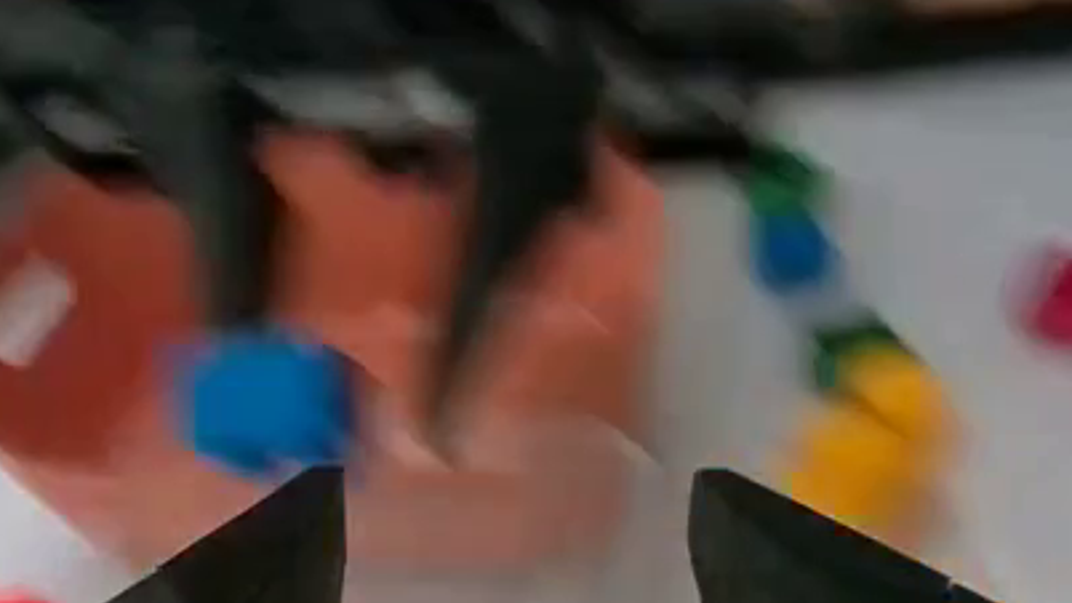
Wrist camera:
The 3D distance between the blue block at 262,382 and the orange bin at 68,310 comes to 26.6 centimetres.
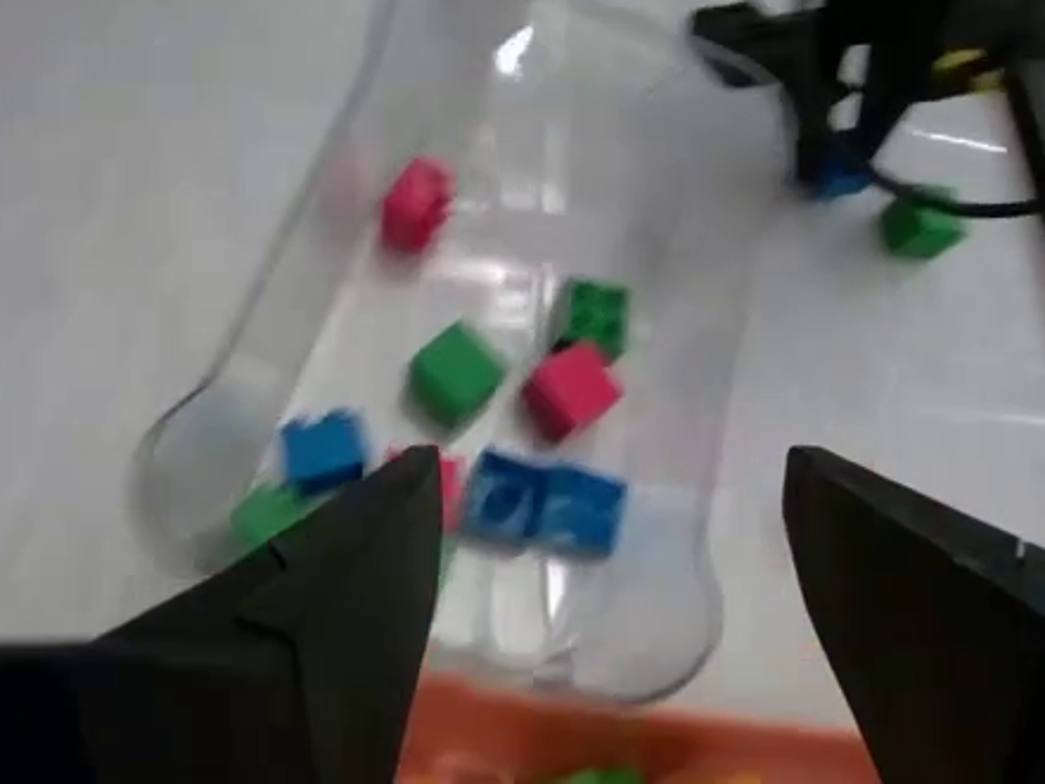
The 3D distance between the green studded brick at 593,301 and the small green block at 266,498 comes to 16.6 centimetres.
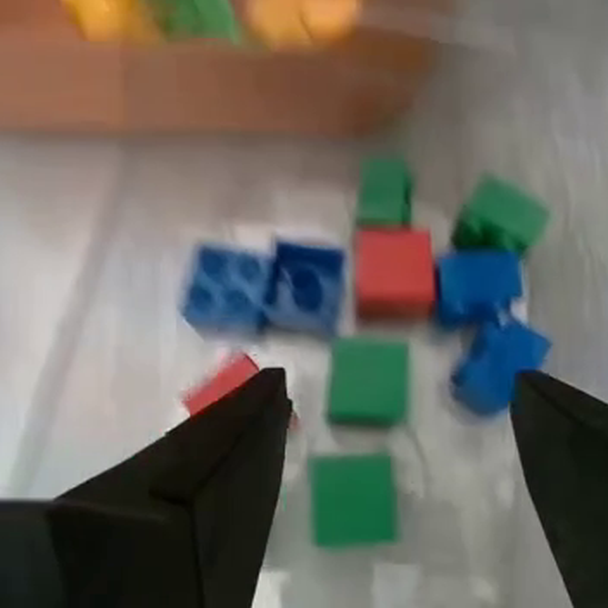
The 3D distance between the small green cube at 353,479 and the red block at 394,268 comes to 8.3 centimetres.
